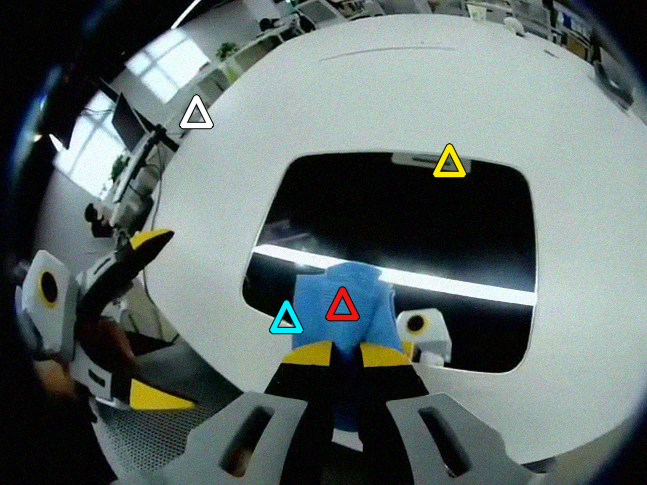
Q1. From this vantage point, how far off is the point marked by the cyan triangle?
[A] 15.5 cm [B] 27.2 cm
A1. [A]

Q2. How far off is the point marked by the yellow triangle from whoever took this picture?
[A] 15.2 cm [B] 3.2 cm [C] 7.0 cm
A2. [A]

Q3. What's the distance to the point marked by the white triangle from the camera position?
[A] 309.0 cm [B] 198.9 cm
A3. [A]

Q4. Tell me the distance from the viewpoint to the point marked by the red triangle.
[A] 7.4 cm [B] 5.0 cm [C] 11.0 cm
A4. [C]

